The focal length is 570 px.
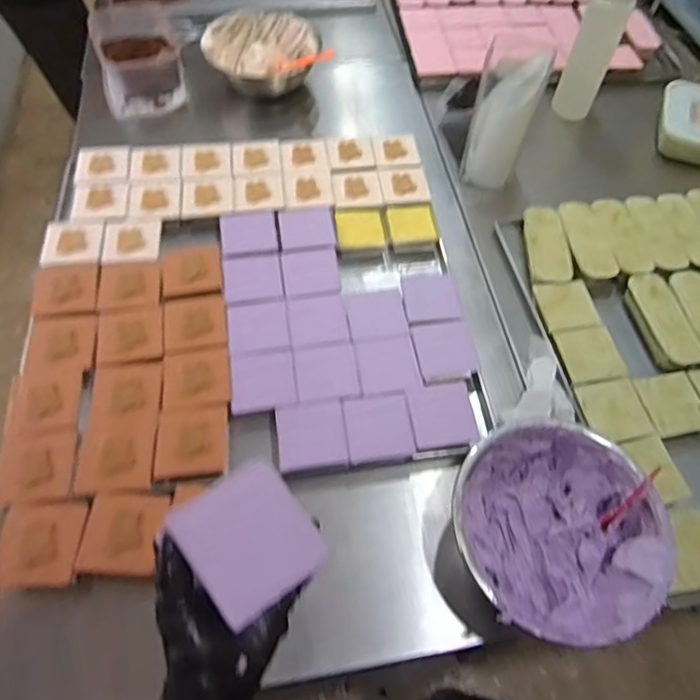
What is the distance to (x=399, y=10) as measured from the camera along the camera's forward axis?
1.206m

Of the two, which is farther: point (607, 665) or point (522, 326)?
point (607, 665)

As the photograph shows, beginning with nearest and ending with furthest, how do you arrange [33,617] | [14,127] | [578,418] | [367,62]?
1. [33,617]
2. [578,418]
3. [367,62]
4. [14,127]

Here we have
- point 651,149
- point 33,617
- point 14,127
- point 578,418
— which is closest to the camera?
point 33,617

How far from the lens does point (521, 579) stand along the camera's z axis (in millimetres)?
633

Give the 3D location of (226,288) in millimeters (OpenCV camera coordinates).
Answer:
(-176, -90, 826)

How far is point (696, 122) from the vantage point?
1005 mm

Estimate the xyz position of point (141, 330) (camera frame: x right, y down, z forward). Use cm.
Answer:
(-27.7, -2.8, 77.9)

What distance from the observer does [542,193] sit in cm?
118.2

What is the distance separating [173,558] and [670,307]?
74.3cm

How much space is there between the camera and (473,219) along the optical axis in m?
0.946

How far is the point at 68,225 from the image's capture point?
0.865 metres

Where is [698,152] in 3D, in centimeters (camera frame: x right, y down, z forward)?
(63.3, -35.9, 98.8)

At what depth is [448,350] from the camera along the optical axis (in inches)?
30.71

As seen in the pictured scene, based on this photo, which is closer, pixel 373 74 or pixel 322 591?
pixel 322 591

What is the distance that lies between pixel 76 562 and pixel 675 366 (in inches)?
30.94

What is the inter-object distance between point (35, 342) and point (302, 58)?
0.714 metres

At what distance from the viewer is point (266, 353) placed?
77.0 centimetres

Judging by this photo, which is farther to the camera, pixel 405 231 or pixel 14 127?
pixel 14 127

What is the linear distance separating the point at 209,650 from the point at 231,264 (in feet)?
1.844

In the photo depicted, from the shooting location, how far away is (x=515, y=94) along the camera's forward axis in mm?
838

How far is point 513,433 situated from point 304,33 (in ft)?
2.899

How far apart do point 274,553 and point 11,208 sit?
1.829m
